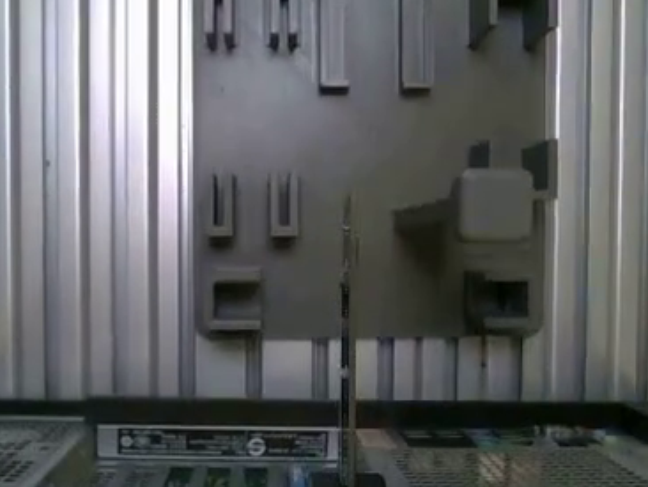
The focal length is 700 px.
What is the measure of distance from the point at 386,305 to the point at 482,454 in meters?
0.102

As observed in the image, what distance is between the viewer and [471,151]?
1.336 ft

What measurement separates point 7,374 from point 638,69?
1.375 feet

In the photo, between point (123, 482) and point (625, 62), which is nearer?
point (123, 482)

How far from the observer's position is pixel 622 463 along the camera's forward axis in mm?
342

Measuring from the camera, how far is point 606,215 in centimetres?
43.2

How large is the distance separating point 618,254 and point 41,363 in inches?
13.85

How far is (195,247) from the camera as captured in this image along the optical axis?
1.301 ft

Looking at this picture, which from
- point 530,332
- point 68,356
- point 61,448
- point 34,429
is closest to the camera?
point 61,448

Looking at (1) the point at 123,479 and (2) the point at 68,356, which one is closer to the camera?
(1) the point at 123,479

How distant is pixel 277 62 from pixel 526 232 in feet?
0.639

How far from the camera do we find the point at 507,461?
339 millimetres

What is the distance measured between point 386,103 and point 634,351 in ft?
0.704

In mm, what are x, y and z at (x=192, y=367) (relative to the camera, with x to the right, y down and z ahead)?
(-78, 73, 405)

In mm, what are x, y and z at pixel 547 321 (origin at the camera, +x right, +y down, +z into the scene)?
(136, 48, 427)

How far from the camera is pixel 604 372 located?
43.0cm

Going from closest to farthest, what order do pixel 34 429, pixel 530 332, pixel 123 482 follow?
pixel 123 482
pixel 34 429
pixel 530 332

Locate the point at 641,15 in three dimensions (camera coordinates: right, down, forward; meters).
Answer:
(0.193, -0.139, 0.439)

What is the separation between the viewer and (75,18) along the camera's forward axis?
402 millimetres

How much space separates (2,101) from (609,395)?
402 mm

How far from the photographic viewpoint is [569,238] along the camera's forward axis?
1.408 feet

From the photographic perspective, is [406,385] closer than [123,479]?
No

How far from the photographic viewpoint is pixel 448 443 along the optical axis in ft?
1.215
